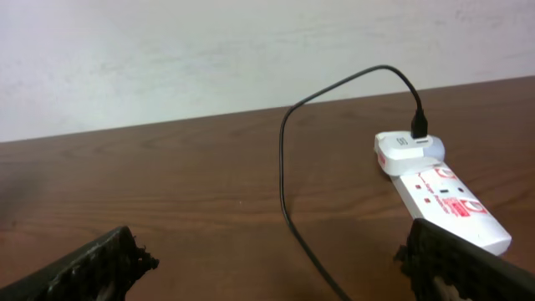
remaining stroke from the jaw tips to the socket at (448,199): 6.6in
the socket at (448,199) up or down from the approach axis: down
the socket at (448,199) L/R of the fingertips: right
